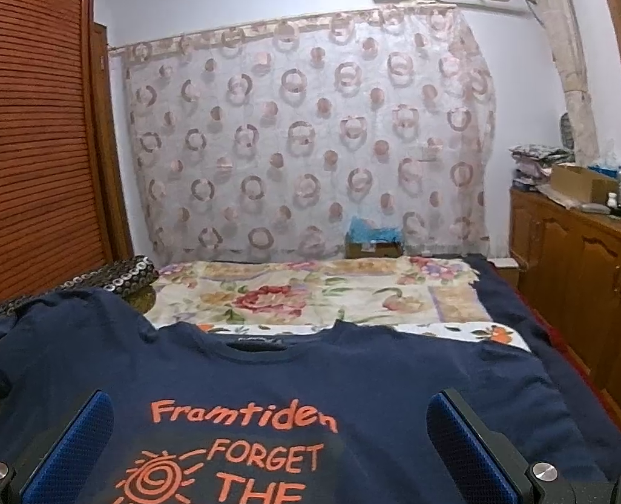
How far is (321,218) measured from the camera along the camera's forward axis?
2195 millimetres

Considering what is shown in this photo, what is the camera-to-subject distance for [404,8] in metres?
1.815

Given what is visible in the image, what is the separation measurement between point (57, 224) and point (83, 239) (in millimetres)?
163

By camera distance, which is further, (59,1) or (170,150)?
(170,150)

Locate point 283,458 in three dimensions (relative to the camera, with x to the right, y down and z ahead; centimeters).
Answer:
(-1.7, 14.7, 25.0)

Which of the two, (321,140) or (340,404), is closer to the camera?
(340,404)

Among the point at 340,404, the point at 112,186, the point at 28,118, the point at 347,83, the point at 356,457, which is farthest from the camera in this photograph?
the point at 347,83

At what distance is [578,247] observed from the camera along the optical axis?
1293mm

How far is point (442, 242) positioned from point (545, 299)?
2.166ft

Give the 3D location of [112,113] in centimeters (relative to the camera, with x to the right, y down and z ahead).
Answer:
(-116.5, -87.6, 204.3)

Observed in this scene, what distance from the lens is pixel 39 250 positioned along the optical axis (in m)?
1.055

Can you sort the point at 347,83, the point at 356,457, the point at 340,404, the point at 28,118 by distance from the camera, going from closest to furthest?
the point at 356,457 → the point at 340,404 → the point at 28,118 → the point at 347,83

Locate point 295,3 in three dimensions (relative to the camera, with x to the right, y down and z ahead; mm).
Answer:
(-45, -1440, 1911)

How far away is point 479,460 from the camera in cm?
8.1

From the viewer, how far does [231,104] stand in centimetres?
210.1

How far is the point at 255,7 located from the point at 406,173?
4.261 feet

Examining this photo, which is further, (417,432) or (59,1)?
(59,1)

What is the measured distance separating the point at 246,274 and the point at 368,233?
0.866 metres

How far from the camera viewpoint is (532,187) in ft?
5.751

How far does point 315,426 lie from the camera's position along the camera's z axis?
283 mm

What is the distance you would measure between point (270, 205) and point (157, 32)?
1.366 metres

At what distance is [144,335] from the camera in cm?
44.1

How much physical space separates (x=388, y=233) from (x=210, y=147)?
1127 mm
